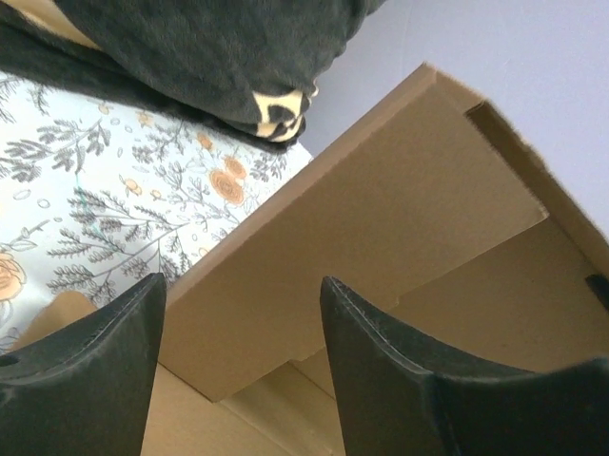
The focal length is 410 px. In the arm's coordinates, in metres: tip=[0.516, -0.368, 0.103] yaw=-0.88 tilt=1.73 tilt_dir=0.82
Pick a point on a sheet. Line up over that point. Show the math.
Sheet: at (31, 190)
Where the gripper would land: (122, 388)
Error right in the picture ~ -0.083 m
Error up in the picture ~ 0.084 m
Picture right, in the arm's axes = (cos(yaw), sin(yaw)) = (cos(-0.88), sin(-0.88)) = (0.637, -0.771)
Picture up, in the arm's axes = (-sin(yaw), cos(yaw)) = (0.771, 0.637)
Move = error right * picture right + error up * picture up = -0.083 * (0.637, -0.771) + 0.084 * (0.771, 0.637) = (0.012, 0.118) m
Goal = tip + move = (0.516, -0.368) + (0.012, 0.118) = (0.528, -0.250) m
Length of the move = sqrt(0.012**2 + 0.118**2) = 0.119 m
Already lined up (within 0.02 m)? 0.119 >= 0.02, so no
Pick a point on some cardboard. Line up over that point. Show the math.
Cardboard: at (426, 213)
Where the gripper would land: (122, 388)
Error right in the picture ~ 0.034 m
Error up in the picture ~ 0.012 m
Picture right, in the arm's axes = (cos(yaw), sin(yaw)) = (cos(-0.88), sin(-0.88)) = (0.637, -0.771)
Picture up, in the arm's axes = (-sin(yaw), cos(yaw)) = (0.771, 0.637)
Move = error right * picture right + error up * picture up = 0.034 * (0.637, -0.771) + 0.012 * (0.771, 0.637) = (0.031, -0.019) m
Goal = tip + move = (0.516, -0.368) + (0.031, -0.019) = (0.547, -0.387) m
Length of the move = sqrt(0.031**2 + (-0.019)**2) = 0.036 m
Already lined up (within 0.02 m)? 0.036 >= 0.02, so no
